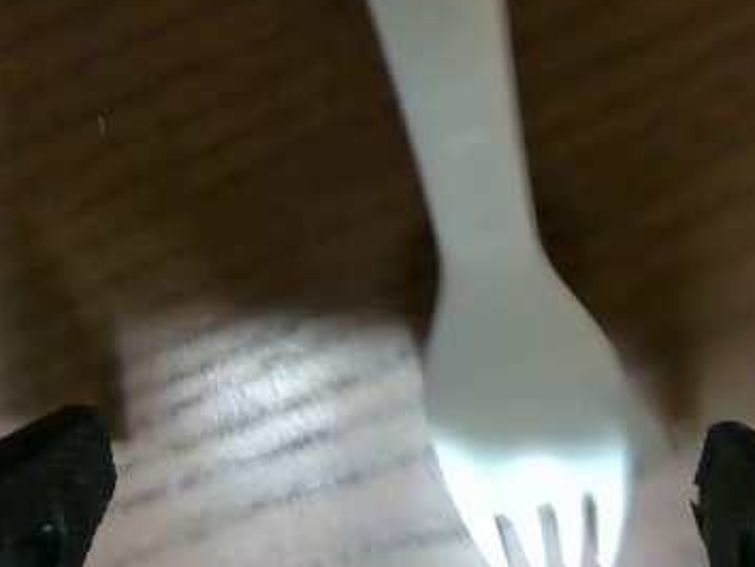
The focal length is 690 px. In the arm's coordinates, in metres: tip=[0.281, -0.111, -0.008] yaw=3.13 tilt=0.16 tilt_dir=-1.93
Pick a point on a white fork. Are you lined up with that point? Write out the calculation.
White fork: at (502, 348)
Going straight down, the gripper lands at: (395, 445)
Error right in the image ≈ 0.014 m
Error up in the image ≈ 0.017 m
Image right, in the arm's axes = (cos(yaw), sin(yaw)) = (cos(3.13), sin(3.13)) = (-1.000, 0.012)
Image up, in the arm's axes = (-sin(yaw), cos(yaw)) = (-0.012, -1.000)
Move = error right × image right + error up × image up = 0.014 × (-1.000, 0.012) + 0.017 × (-0.012, -1.000) = (-0.014, -0.017) m
Goal = tip + move = (0.281, -0.111) + (-0.014, -0.017) = (0.267, -0.128) m
Length of the move = √((-0.014)² + (-0.017)²) = 0.022 m
Lined up (within 0.02 m)? 0.022 ≥ 0.02, so no
